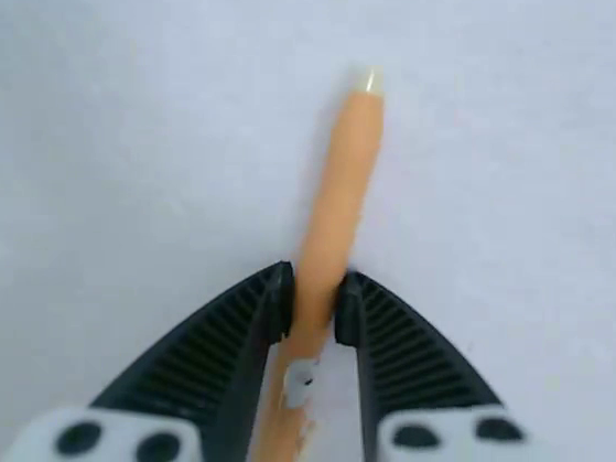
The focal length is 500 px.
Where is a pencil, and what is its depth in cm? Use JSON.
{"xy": [355, 137], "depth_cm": 12.8}
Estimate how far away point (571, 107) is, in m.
0.130
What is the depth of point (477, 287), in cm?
14.4
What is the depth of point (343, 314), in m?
0.120
